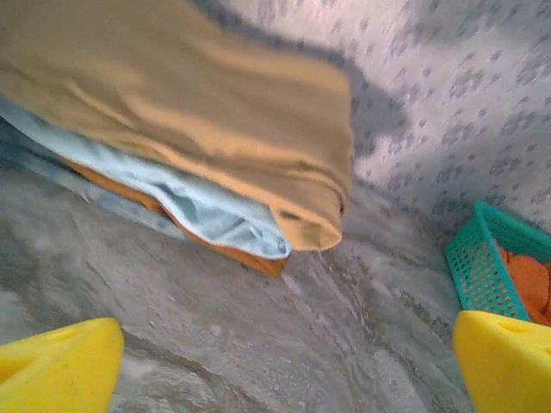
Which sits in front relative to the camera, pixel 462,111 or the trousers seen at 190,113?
the trousers seen at 190,113
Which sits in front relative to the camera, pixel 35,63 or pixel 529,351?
pixel 529,351
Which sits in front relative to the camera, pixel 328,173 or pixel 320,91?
pixel 328,173
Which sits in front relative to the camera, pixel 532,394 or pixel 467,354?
pixel 532,394
